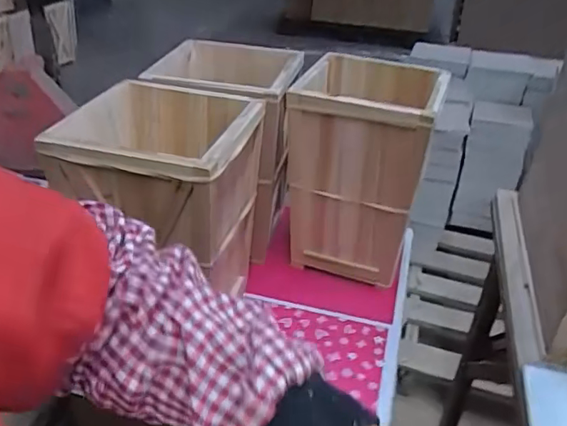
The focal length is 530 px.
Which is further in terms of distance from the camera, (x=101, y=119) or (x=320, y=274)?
(x=320, y=274)

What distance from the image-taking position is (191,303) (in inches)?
12.20

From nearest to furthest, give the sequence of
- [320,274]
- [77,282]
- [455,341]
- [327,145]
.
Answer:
[77,282] < [327,145] < [320,274] < [455,341]

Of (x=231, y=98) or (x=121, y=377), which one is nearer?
(x=121, y=377)

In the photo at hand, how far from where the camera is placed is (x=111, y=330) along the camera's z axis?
1.019 ft

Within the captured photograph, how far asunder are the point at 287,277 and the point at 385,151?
1.190ft

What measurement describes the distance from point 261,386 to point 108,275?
0.11 meters

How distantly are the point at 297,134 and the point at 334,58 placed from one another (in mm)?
172

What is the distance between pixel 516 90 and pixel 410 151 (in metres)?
1.01

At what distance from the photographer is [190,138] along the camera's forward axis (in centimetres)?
98.5

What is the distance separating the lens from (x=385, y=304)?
3.347 ft

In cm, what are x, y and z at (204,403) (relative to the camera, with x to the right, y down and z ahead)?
(-4.3, 10.5, 29.3)

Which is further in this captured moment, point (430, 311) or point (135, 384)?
point (430, 311)

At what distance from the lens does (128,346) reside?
306 mm

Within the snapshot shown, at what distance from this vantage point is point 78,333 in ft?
0.96

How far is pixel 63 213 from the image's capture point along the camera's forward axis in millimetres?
297

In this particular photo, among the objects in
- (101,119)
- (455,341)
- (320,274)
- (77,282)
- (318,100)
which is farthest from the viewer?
(455,341)

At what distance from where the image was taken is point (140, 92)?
87.1 cm

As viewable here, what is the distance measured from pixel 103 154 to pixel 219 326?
1.434 feet

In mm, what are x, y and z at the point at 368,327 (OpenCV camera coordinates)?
(154, 207, 963)

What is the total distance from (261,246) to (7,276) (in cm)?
85.3

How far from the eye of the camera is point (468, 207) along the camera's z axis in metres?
1.83

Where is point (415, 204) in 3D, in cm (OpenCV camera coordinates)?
(40.8, -2.5, 163.8)
